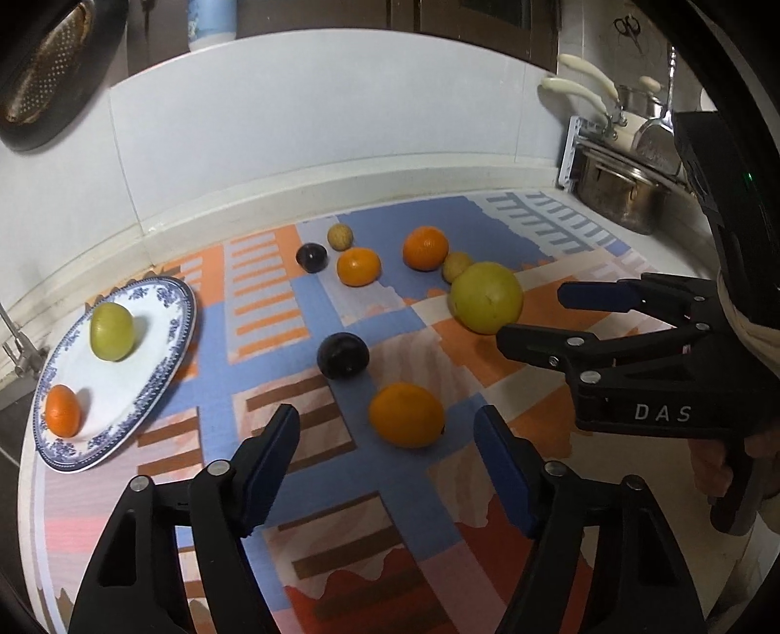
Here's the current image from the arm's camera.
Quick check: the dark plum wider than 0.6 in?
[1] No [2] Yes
[2]
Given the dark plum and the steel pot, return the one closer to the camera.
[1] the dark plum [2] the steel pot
[1]
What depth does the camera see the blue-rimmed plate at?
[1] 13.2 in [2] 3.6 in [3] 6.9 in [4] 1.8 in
[3]
